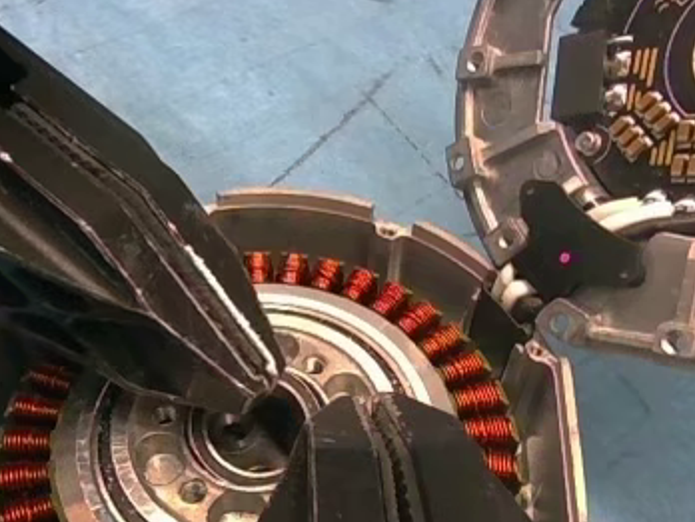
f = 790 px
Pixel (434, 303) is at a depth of 0.14 m.
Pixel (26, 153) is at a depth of 0.10 m.
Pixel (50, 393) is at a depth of 0.12 m.
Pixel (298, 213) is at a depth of 0.14 m.
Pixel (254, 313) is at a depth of 0.10 m.
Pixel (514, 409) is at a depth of 0.13 m.
